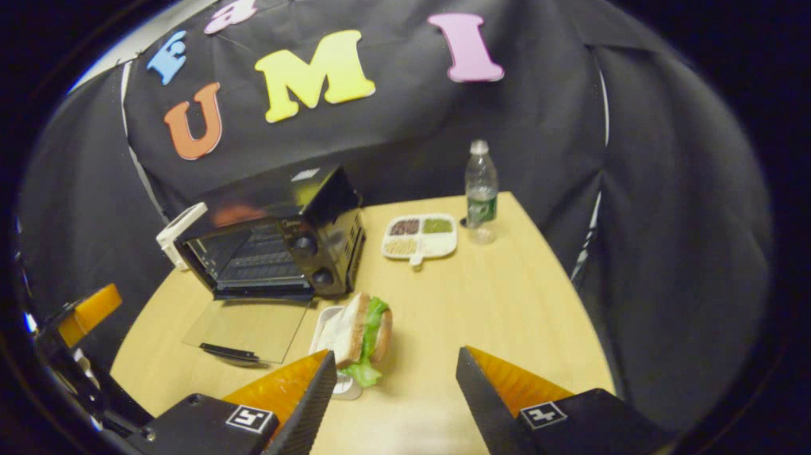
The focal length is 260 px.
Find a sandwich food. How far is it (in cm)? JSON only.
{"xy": [359, 328], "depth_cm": 25.4}
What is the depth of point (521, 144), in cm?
60.4
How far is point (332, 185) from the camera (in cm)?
44.1
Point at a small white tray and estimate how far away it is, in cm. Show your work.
Pixel: (433, 242)
Edge pixels: (382, 240), (456, 240)
Size in pixels = 456 − 382 = 74 px
Real size ≈ 15.7 cm
Depth = focal length × real size / size in pixels = 260 × 15.7 / 74 = 55.2 cm
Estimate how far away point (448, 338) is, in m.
0.33
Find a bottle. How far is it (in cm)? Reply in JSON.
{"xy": [479, 175], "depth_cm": 40.9}
